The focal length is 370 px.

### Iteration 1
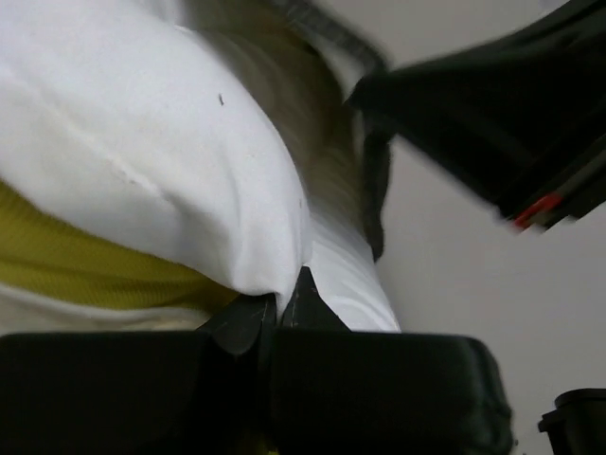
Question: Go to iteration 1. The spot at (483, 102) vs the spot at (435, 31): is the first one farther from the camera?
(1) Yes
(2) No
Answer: 2


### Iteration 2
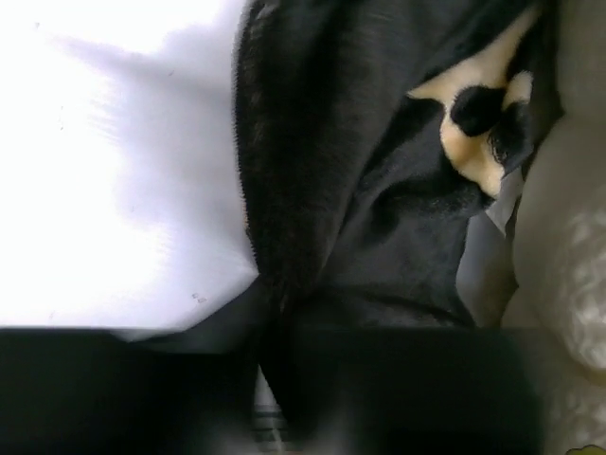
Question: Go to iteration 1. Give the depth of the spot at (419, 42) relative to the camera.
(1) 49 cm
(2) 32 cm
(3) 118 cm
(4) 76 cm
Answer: 4

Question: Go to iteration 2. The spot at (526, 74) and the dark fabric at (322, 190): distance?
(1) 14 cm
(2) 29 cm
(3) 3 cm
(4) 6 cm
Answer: 1


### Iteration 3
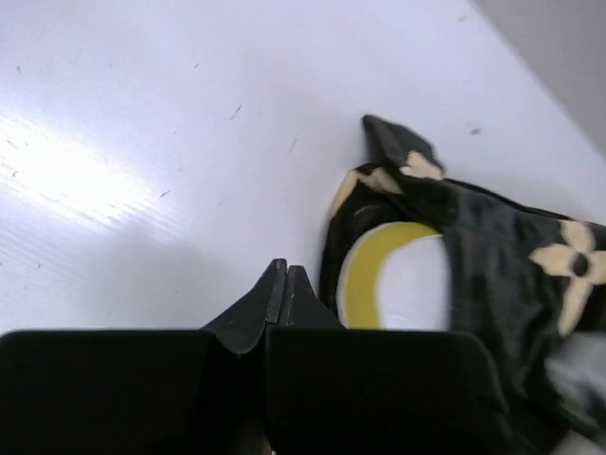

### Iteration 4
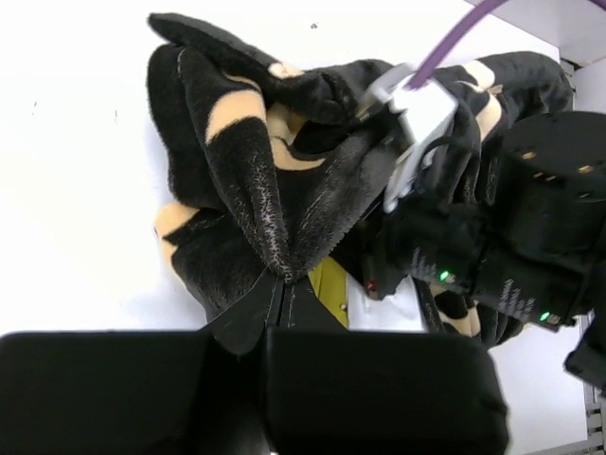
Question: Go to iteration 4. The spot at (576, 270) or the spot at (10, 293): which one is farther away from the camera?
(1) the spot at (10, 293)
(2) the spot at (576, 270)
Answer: 1

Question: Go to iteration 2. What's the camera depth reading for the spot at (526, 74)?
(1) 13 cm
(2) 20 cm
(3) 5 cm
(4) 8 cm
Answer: 2

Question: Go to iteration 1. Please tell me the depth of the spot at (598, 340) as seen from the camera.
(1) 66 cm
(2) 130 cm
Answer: 1

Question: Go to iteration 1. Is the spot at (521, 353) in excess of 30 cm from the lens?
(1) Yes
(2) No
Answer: 1

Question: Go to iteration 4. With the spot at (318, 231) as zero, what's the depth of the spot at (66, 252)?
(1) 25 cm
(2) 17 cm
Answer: 2

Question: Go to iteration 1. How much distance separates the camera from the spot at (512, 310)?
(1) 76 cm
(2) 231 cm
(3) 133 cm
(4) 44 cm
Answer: 1

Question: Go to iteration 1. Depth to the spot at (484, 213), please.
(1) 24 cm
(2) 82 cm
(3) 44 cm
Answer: 2

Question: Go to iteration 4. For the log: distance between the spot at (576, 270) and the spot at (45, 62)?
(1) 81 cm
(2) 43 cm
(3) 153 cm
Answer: 2

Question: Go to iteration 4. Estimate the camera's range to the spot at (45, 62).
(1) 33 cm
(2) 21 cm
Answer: 1

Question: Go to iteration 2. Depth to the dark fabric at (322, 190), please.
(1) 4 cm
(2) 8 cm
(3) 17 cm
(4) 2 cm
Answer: 3

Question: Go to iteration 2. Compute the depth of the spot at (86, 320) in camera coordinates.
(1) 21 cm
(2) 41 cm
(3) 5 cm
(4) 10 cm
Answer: 1

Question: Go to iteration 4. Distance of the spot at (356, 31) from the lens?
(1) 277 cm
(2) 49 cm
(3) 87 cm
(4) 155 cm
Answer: 2

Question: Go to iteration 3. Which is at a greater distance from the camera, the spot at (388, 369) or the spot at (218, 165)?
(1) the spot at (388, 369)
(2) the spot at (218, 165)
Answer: 2

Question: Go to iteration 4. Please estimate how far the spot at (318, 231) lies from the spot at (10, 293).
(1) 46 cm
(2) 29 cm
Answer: 2

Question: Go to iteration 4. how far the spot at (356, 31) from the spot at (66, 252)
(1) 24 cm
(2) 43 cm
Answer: 2

